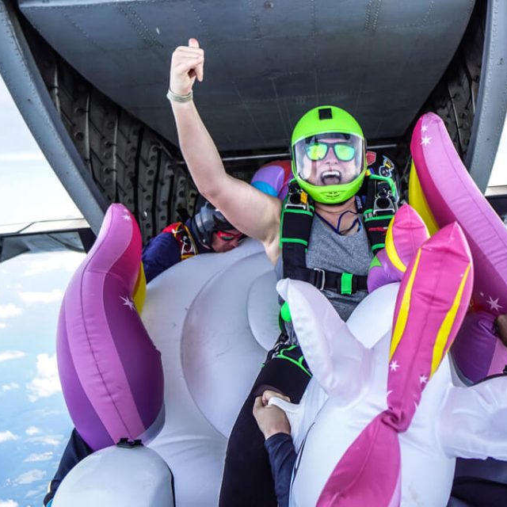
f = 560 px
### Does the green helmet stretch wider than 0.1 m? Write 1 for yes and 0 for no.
1

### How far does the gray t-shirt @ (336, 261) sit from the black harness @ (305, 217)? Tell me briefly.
~0.15 m

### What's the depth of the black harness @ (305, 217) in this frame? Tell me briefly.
The black harness @ (305, 217) sits about 1.55 m away.

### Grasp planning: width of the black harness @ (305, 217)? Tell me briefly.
Around 0.39 m across.

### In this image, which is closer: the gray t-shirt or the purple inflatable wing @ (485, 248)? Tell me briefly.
That would be the purple inflatable wing.

